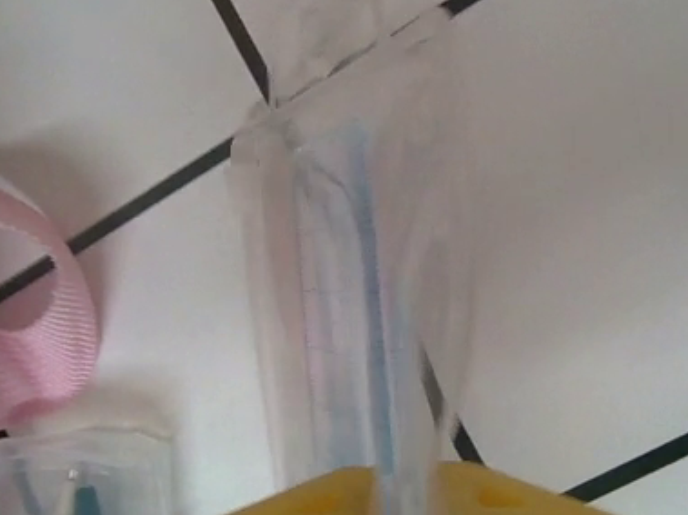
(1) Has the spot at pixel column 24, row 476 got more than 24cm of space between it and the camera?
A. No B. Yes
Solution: A.
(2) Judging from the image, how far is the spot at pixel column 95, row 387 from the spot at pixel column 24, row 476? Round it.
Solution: 3cm
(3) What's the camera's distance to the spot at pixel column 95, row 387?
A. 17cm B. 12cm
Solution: A.
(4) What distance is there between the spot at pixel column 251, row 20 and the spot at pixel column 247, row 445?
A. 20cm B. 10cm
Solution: B.
